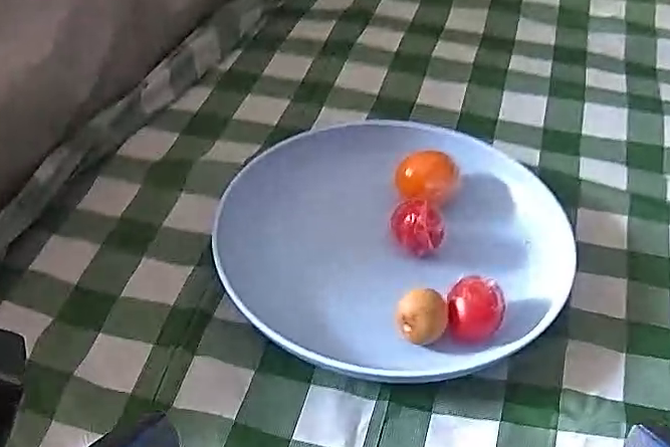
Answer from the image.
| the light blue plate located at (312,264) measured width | 19.7 cm |
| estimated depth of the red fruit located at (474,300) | 37.5 cm |
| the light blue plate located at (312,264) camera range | 41.3 cm |
